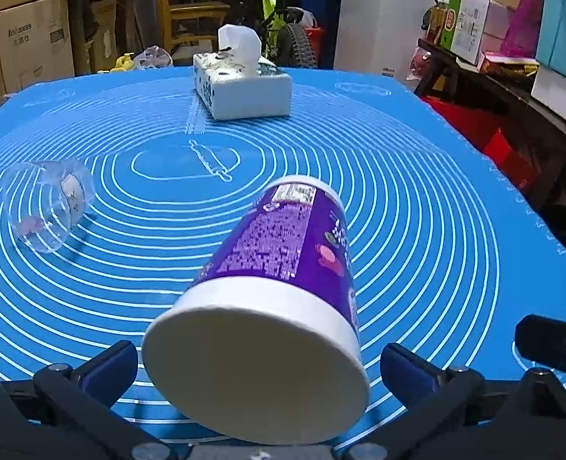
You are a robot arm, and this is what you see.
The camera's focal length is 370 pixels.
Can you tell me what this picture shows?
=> A purple container with a white lid lies on its side between dark gripper fingers on a blue patterned table covering, with a clear plastic cup and a tissue box further back.
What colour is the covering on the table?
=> Blue with white lines
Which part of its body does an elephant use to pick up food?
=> An elephant picks up food with its trunk.
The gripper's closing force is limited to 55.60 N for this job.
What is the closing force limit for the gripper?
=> The closing force is limited to 55.60 N.
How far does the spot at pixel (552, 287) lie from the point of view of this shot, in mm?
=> 230 millimeters.
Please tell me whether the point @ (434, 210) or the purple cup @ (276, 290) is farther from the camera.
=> The point @ (434, 210).
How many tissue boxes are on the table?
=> There is one tissue box on the table.
